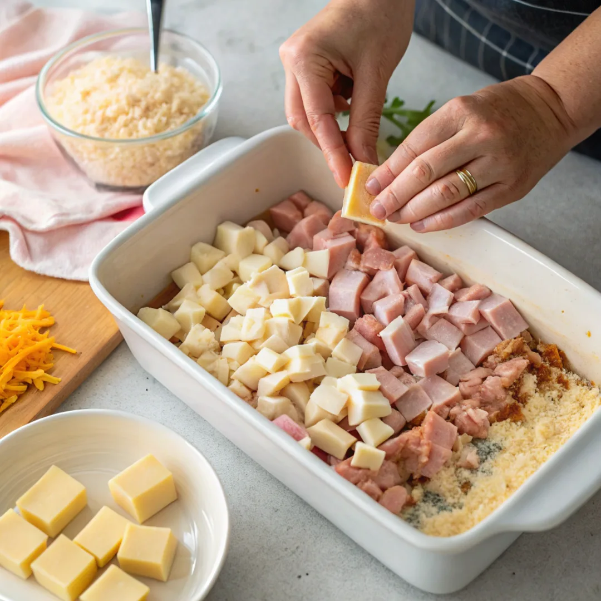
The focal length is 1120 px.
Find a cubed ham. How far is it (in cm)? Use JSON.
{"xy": [347, 293], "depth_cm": 59.2}
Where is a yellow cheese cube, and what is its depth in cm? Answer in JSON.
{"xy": [53, 501], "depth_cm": 50.6}
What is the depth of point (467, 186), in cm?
54.4
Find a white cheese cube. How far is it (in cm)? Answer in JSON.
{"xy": [331, 438], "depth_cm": 52.5}
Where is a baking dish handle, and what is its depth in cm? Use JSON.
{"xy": [186, 173], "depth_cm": 62.6}
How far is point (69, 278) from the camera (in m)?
0.634
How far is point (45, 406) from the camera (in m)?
0.574
